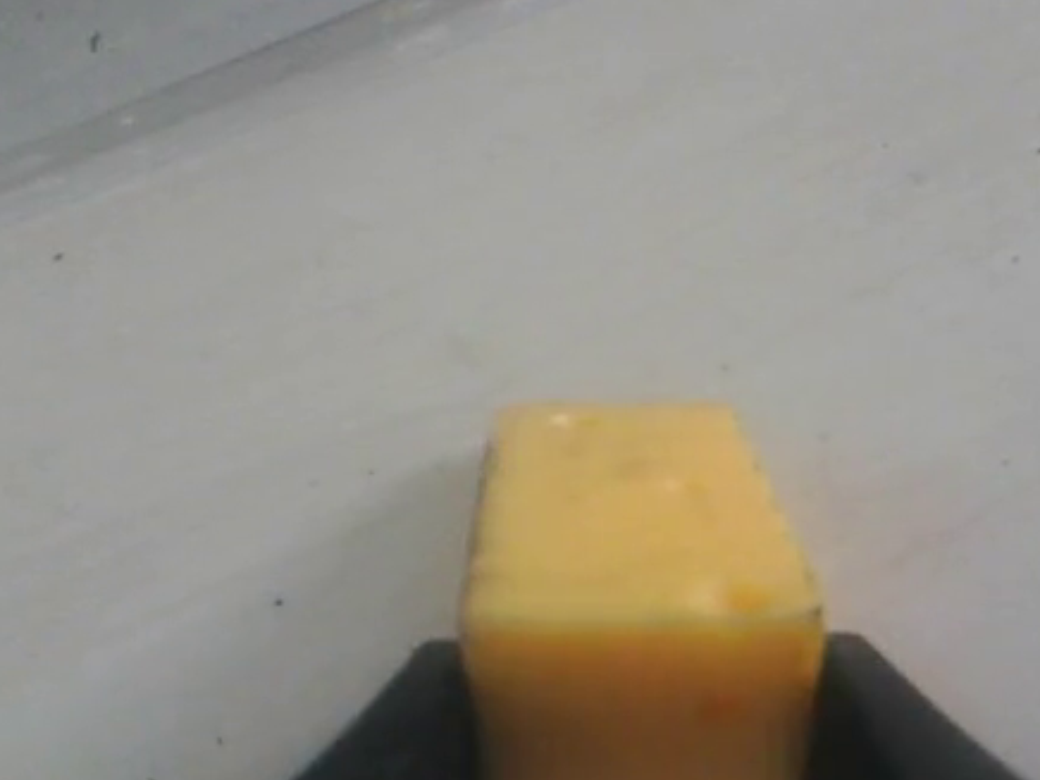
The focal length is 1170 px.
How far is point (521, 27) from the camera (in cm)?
22.5
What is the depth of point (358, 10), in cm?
22.3
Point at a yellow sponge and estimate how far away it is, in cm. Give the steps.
Pixel: (635, 657)
Endpoints: (466, 669), (819, 669)
Size in pixels = 819 - 466 = 353 px
Actual size ~ 3.3 cm
Depth = focal length * actual size / size in pixels = 1170 * 3.3 / 353 = 10.9 cm
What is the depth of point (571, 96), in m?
0.214
